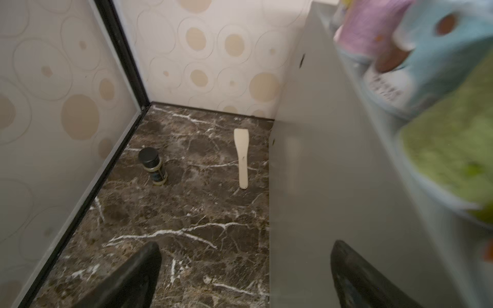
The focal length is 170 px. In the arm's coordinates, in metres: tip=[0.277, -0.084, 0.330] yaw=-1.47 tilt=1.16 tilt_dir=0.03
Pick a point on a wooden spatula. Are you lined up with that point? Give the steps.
Wooden spatula: at (241, 157)
Going straight down, the gripper lands at: (219, 292)
Gap right in the image ≈ 0.044 m
Gap up in the image ≈ 0.311 m
Image right, in the arm's axes = (cos(yaw), sin(yaw)) = (cos(-1.47), sin(-1.47)) = (0.101, -0.995)
Image up, in the arm's axes = (-sin(yaw), cos(yaw)) = (0.995, 0.101)
Move = gap right × image right + gap up × image up = 0.044 × (0.101, -0.995) + 0.311 × (0.995, 0.101) = (0.314, -0.012) m
Target = tip + move = (0.277, -0.084) + (0.314, -0.012) = (0.591, -0.096) m
Distance to move = √(0.314² + (-0.012)²) = 0.314 m
Lined up (within 0.02 m)? 0.314 ≥ 0.02, so no
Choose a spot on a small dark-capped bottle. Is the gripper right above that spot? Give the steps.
Small dark-capped bottle: at (153, 166)
Going straight down, the gripper lands at: (219, 292)
Gap right in the image ≈ -0.167 m
Gap up in the image ≈ 0.211 m
Image right, in the arm's axes = (cos(yaw), sin(yaw)) = (cos(-1.47), sin(-1.47)) = (0.101, -0.995)
Image up, in the arm's axes = (-sin(yaw), cos(yaw)) = (0.995, 0.101)
Move = gap right × image right + gap up × image up = -0.167 × (0.101, -0.995) + 0.211 × (0.995, 0.101) = (0.193, 0.187) m
Target = tip + move = (0.277, -0.084) + (0.193, 0.187) = (0.470, 0.103) m
Distance to move = √(0.193² + 0.187²) = 0.269 m
Lined up (within 0.02 m)? 0.269 ≥ 0.02, so no
